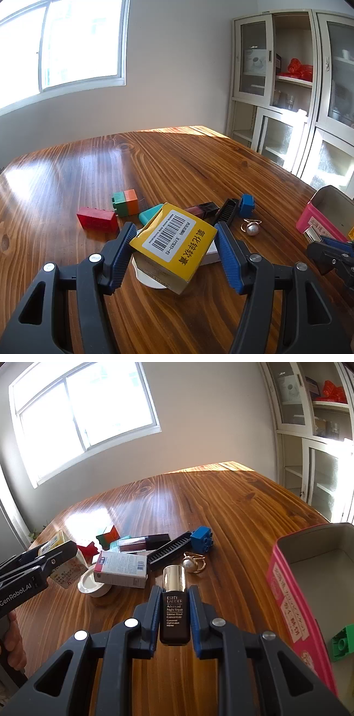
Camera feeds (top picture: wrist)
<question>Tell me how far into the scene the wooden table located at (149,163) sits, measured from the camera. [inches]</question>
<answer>approx. 17.5 in</answer>
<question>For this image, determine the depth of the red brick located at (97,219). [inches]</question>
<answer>approx. 8.9 in</answer>
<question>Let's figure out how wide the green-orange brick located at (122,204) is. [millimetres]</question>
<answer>approx. 43 mm</answer>
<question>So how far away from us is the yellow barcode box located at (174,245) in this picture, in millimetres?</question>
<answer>approx. 97 mm</answer>
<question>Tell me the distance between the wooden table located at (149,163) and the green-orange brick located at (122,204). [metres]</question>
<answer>approx. 0.205 m</answer>
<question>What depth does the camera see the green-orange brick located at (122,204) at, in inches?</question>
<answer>approx. 10.2 in</answer>
